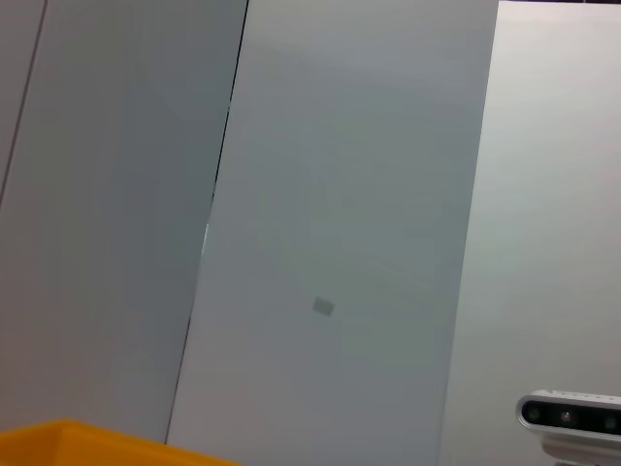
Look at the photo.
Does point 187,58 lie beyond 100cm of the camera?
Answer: No.
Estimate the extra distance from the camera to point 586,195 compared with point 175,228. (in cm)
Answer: 33.5
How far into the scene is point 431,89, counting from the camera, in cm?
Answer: 93.7
